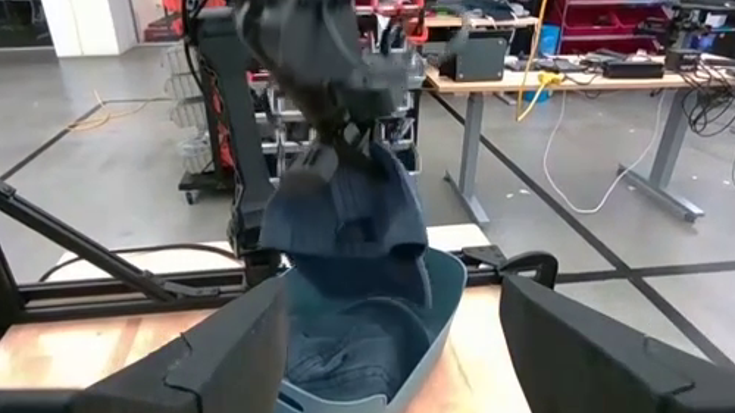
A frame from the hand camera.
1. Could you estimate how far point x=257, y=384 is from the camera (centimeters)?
~8.0 centimeters
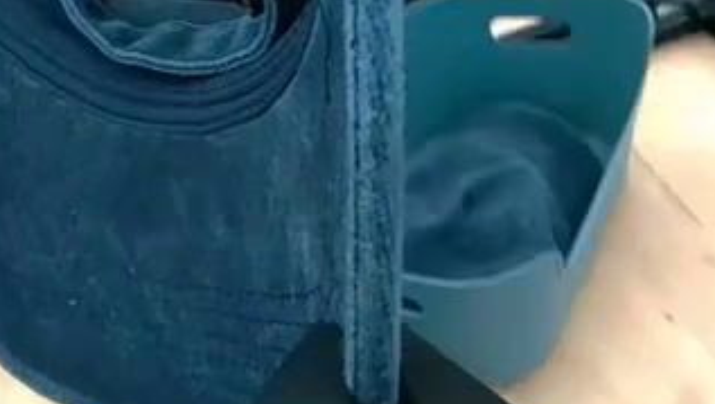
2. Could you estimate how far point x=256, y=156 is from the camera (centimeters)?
~14.6 centimeters
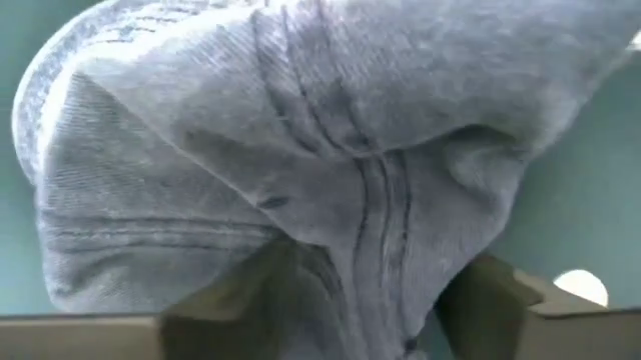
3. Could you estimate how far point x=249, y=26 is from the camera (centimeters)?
~7.1 centimeters
